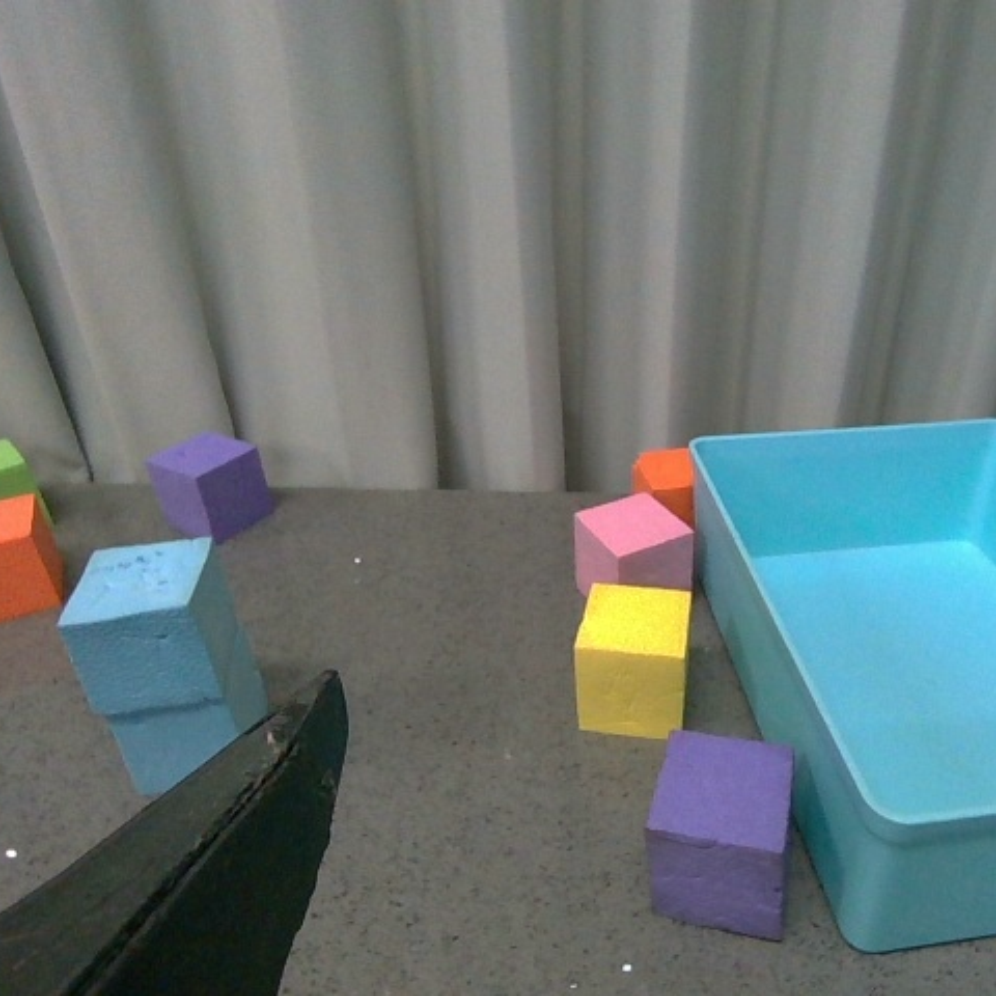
The yellow cube @ (633, 627) sits 44.4 centimeters from the camera.
Width-wise, the yellow cube @ (633, 627) comes in at 5.8 centimeters.
Depth comparison of the pink cube @ (633, 540) and the blue block @ (150, 631): the farther is the pink cube.
